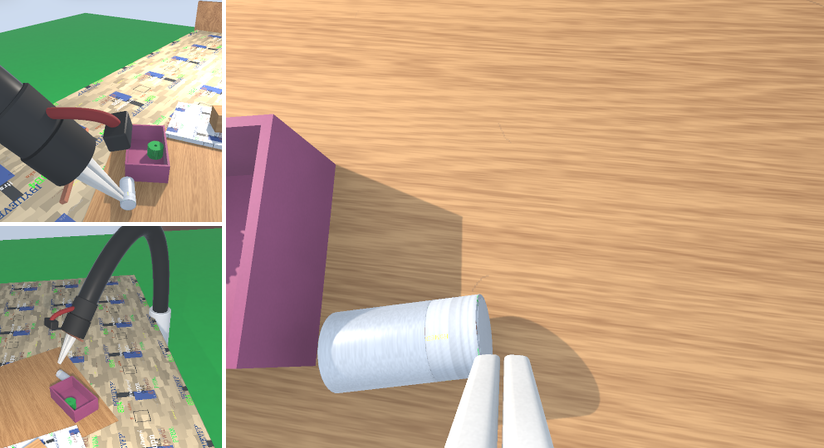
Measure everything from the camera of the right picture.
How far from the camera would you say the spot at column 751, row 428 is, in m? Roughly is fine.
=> Roughly 0.15 meters
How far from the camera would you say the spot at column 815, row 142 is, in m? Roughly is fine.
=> Roughly 0.17 meters
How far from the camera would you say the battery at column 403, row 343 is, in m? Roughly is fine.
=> Roughly 0.14 meters
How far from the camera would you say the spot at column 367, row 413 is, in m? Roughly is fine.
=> Roughly 0.16 meters
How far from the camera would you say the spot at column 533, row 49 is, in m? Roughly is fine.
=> Roughly 0.19 meters
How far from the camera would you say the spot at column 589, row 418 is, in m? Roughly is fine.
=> Roughly 0.15 meters
